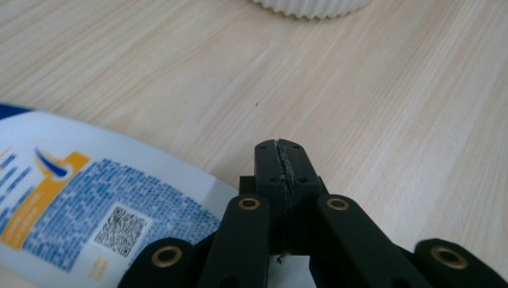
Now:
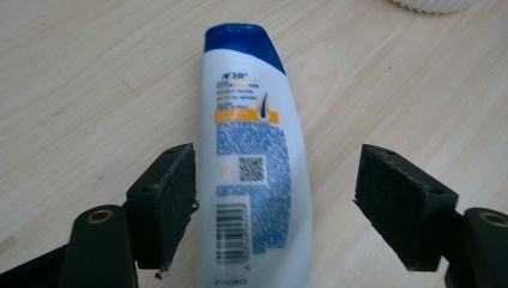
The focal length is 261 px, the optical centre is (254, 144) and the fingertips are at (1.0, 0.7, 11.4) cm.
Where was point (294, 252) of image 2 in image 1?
out of view
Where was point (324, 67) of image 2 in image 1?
[161, 117]
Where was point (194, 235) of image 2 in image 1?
out of view
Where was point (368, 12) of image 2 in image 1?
[232, 25]
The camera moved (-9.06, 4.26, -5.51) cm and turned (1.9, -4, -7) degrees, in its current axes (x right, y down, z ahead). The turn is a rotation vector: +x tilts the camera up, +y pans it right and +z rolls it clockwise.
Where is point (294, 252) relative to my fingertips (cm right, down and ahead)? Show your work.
Same point in image 1: out of view, so can't triangulate
Depth ≈ 12.4 cm
Right of the camera = (x − centre x) × depth ÷ focal length = (294 − 254) × 12.4 ÷ 261 = 1.9 cm
Down from the camera = (y − centre y) × depth ÷ focal length = (252 − 144) × 12.4 ÷ 261 = 5.1 cm
From the fingertips = (right, down, depth) − fingertips = (1.9, 5.1, 12.4) − (1.0, 0.7, 11.4) = (0.9, 4.4, 1.0) cm
If I closed now, would that point be between the fingertips? no
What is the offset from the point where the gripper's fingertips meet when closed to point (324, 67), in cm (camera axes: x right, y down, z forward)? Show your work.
Same point in image 1: (161, 117)
Lens distortion: small
Without the rotation = (161, 117) rotated by (-1.9, 4, 7) degrees = (185, 116)
Shift in x = 185 − 324 = -139 px
Pixels from centre = 185 − 254 = -69 px
Depth = (focal length × move right − pixels from centre × move ahead) ÷ shift = (261 × (-9.06) − (-69) × (-5.51)) ÷ (-139) = (-2364.66 − 380.19) ÷ (-139) = -2744.85 ÷ (-139) = 19.7 cm
Right of the camera = (x − centre x) × depth ÷ focal length = (324 − 254) × 19.7 ÷ 261 = 5.3 cm
Down from the camera = (y − centre y) × depth ÷ focal length = (67 − 144) × 19.7 ÷ 261 = -5.8 cm
From the fingertips = (right, down, depth) − fingertips = (5.3, -5.8, 19.7) − (1.0, 0.7, 11.4) = (4.3, -6.5, 8.3) cm
If I closed now, would that point be between the fingertips? no
